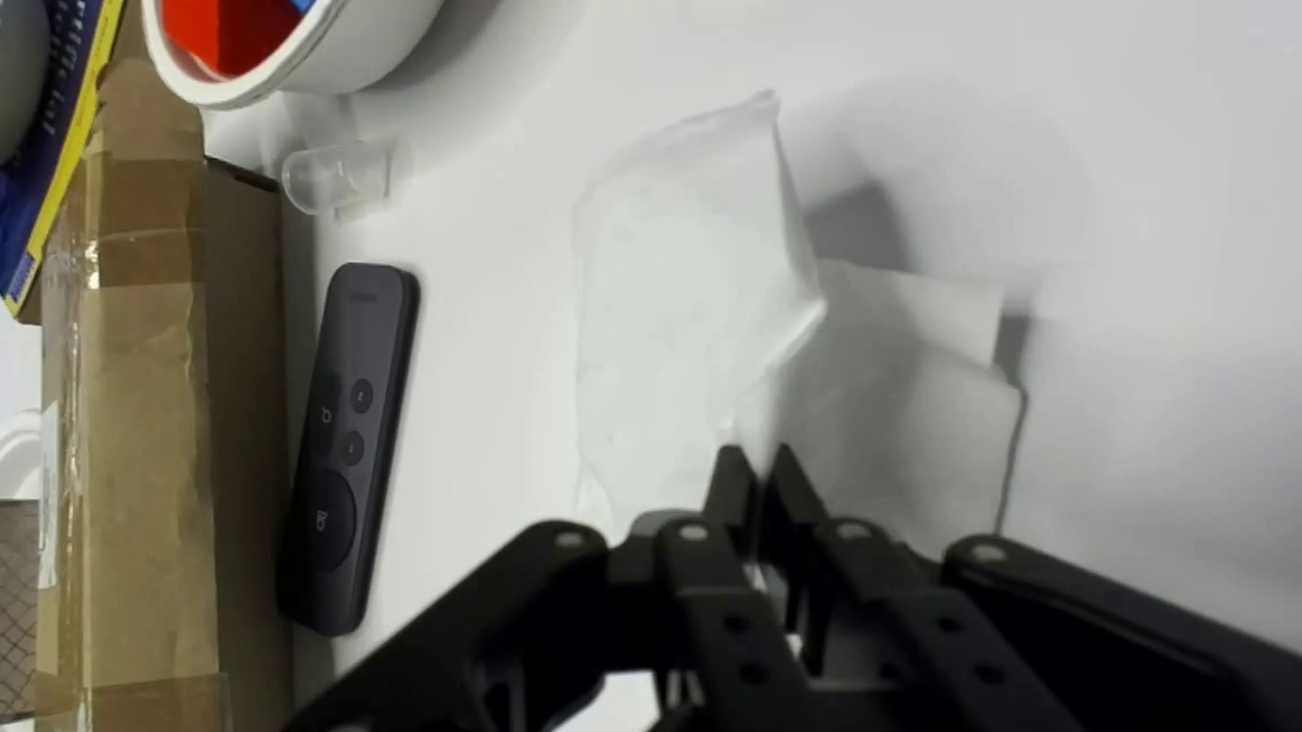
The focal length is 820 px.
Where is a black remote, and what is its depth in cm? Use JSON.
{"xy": [374, 294], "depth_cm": 30.5}
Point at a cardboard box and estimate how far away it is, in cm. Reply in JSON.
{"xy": [165, 673], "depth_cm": 27.2}
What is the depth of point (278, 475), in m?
0.334
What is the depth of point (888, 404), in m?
0.177
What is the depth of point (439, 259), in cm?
29.7
